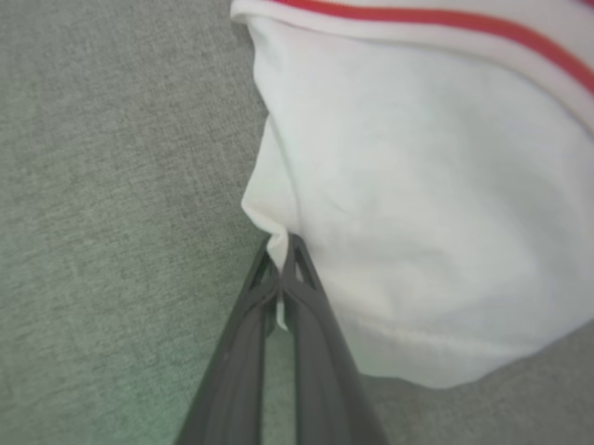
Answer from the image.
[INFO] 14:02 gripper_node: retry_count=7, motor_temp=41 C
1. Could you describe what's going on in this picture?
A gripper with two dark fingers is at the edge of a piece of fabric, with a bit of the cloth bunched up between its tips. The fabric lies on a plain, textured surface, and the picture is a little blurry.
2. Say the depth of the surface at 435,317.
around 98 mm
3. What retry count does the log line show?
The log line shows a retry count of 7.
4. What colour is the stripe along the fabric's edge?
The stripe is red.
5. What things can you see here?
There is a white piece of fabric with a red stripe, a dark two-fingered gripper and a grey-green surface.
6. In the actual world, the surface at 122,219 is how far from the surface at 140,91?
around 46 mm
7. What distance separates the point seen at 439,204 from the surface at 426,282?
around 27 mm
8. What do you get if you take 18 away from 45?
It's 27.
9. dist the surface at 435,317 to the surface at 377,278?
around 23 mm
